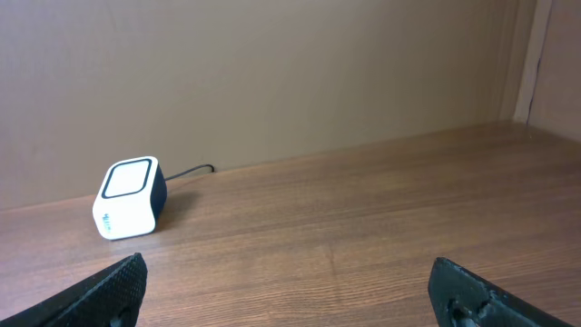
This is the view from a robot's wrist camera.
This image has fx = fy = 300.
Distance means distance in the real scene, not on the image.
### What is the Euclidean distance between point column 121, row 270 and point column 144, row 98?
approximately 55 centimeters

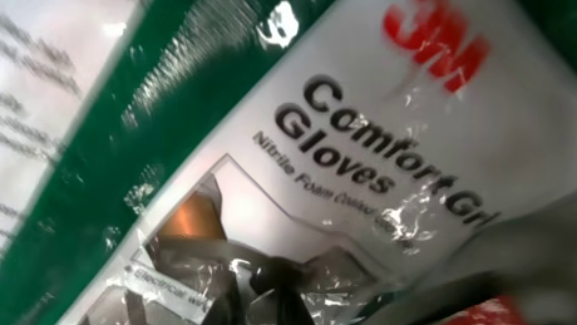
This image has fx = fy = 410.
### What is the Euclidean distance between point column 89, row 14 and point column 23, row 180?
approximately 4 centimeters

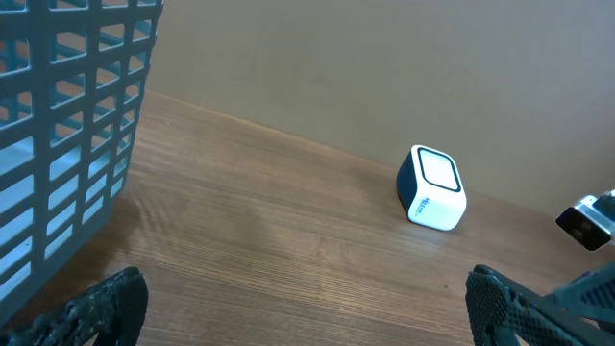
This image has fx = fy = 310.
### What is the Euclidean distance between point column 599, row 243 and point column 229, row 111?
approximately 56 centimeters

